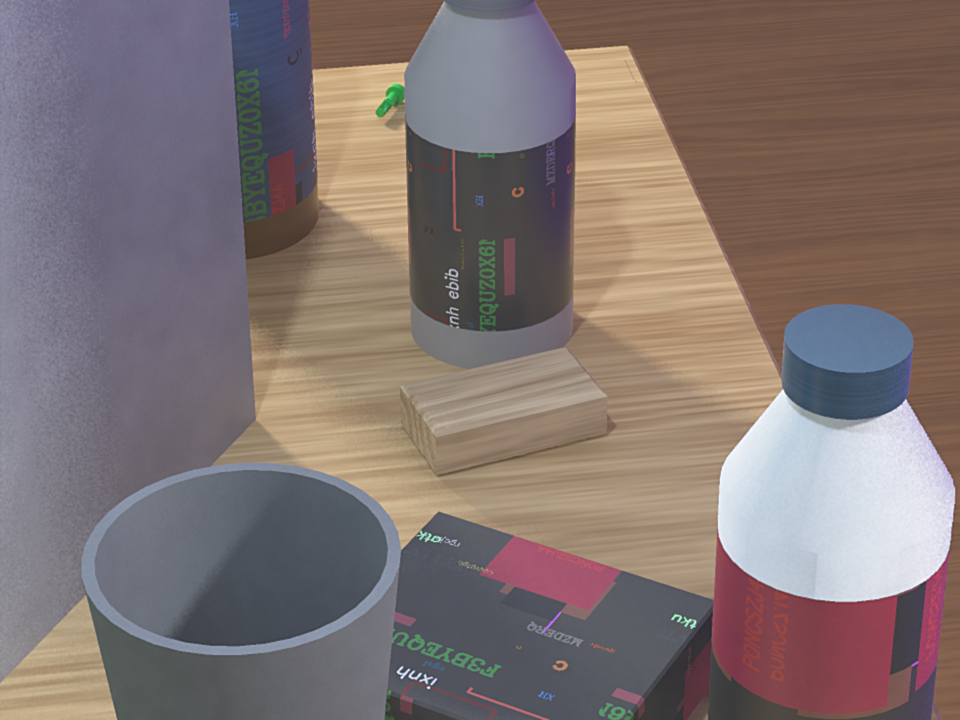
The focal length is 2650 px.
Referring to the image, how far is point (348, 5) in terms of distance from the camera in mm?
2565

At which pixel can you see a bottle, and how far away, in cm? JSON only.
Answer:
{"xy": [832, 536], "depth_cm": 61.8}

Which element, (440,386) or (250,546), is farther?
(440,386)

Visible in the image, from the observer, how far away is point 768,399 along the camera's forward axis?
84.6 cm

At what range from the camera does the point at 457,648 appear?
69.6 centimetres

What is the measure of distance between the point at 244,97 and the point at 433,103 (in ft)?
0.321

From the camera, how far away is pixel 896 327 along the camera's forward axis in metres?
0.623

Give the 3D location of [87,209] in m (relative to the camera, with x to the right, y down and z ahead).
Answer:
(-0.106, -0.041, 0.715)

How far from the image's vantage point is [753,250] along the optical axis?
2.165 metres

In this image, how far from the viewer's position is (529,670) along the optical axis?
688 mm

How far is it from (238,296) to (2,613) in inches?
5.33

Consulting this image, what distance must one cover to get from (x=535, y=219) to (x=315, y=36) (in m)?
1.701

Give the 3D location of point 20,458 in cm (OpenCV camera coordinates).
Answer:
(-12.4, 2.6, 71.3)

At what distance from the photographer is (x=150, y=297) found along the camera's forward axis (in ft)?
2.488

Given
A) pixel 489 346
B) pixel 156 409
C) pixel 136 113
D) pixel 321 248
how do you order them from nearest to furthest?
pixel 136 113
pixel 156 409
pixel 489 346
pixel 321 248

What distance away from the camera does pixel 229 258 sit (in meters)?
0.797

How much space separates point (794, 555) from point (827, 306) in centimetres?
6.0

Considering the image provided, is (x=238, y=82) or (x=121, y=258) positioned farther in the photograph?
(x=238, y=82)
